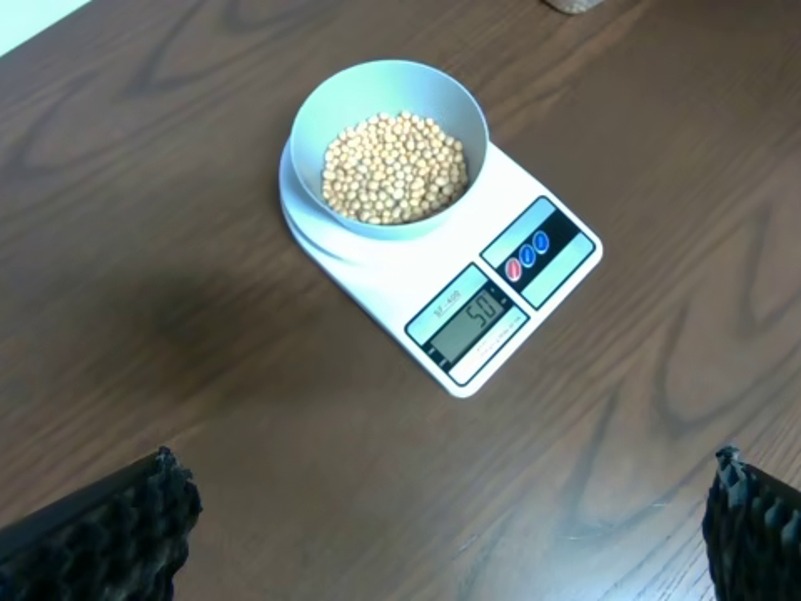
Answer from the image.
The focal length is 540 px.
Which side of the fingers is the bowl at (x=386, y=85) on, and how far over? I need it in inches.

1.8 inches to the left

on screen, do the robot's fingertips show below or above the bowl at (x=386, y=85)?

below

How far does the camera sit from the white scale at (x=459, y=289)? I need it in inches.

14.4 inches

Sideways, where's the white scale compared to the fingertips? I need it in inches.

0.1 inches to the right

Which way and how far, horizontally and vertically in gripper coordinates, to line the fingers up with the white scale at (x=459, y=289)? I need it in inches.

0.1 inches to the right / 3.2 inches down

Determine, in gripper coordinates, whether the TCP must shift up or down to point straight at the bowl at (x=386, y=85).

up

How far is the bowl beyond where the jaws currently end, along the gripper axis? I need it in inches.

12.2 inches

